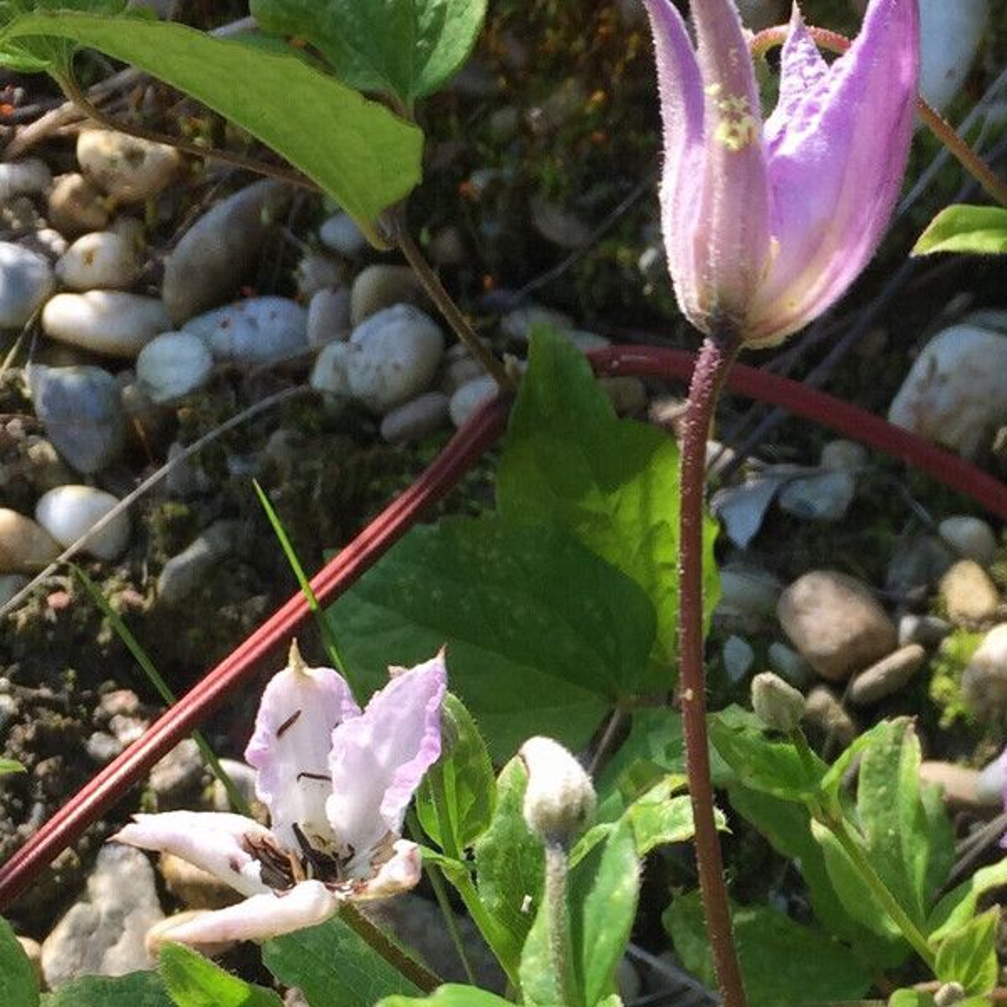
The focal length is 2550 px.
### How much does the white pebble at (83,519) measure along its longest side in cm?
approximately 2 centimetres

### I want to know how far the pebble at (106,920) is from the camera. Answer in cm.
approximately 46 centimetres

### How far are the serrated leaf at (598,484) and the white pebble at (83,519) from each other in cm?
approximately 12 centimetres

